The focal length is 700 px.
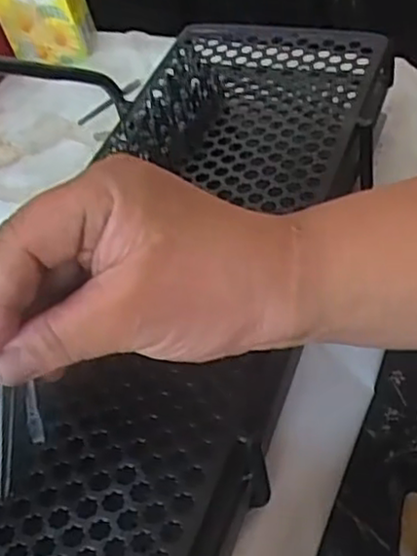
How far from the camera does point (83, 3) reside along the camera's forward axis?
2.001 feet

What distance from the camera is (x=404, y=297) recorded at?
272mm

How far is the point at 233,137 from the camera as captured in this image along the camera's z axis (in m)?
0.413

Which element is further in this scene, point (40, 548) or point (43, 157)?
point (43, 157)

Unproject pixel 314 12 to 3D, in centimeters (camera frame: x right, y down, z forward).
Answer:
(20.6, -51.1, 139.2)

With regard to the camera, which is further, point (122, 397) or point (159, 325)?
point (122, 397)

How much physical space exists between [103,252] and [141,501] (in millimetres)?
98

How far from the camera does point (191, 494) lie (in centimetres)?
26.6

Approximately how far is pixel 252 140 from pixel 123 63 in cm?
25.1

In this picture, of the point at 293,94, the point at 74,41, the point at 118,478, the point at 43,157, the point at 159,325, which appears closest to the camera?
the point at 159,325

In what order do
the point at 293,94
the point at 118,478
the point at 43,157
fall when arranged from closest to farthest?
the point at 118,478 < the point at 293,94 < the point at 43,157

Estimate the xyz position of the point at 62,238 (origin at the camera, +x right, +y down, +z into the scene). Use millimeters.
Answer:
(-49, -13, 246)

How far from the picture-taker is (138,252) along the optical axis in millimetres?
245

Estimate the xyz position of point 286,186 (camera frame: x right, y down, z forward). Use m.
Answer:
(0.042, -0.048, 0.373)

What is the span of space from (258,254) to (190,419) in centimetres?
7.9

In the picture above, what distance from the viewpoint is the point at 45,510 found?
27.1 cm

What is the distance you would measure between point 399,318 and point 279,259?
0.060 m

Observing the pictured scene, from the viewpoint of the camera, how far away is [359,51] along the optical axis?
460 mm

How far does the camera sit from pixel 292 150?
1.295 ft

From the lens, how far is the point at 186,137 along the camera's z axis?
1.319 feet

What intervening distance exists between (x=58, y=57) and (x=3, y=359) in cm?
43.6

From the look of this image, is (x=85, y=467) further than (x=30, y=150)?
No
